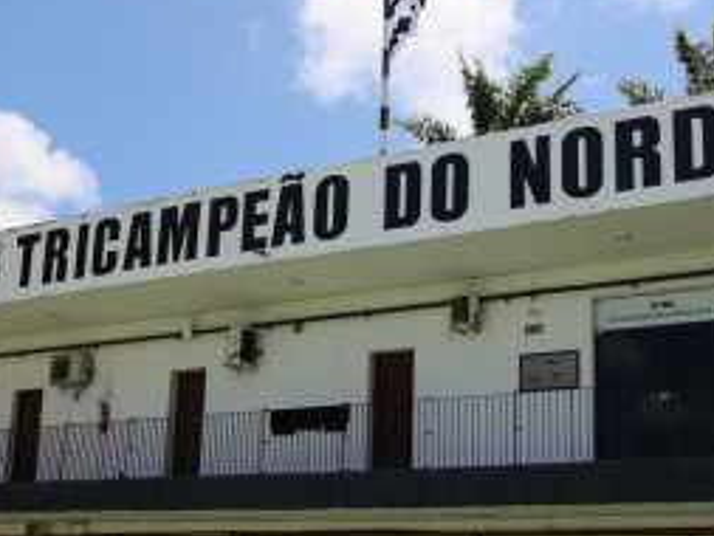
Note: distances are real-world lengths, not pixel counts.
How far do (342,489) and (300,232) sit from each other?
361 centimetres

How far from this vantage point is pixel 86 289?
16.9 metres

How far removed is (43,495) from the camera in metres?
16.6

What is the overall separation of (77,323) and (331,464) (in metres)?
5.71

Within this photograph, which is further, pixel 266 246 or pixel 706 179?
pixel 266 246

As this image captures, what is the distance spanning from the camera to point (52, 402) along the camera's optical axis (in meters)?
19.2

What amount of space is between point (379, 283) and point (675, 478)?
5775mm

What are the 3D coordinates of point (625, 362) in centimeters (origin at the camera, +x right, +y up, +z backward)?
(351, -127, -1424)

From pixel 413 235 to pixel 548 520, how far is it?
4.08 m

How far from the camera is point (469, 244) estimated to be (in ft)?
46.9

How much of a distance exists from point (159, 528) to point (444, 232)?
6949mm

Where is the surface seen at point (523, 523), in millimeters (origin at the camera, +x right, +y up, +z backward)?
(2186, -3369, -14036)

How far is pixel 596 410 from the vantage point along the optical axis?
46.6 feet

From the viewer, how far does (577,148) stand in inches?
531

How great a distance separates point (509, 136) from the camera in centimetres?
1408

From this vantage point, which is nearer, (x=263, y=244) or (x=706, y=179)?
(x=706, y=179)

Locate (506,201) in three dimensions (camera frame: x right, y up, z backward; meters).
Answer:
(1.86, 0.79, -13.74)

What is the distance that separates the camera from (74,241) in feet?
56.7

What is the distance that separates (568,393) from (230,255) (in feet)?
17.0

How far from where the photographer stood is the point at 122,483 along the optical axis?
15.8 m

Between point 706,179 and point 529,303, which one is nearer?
point 706,179
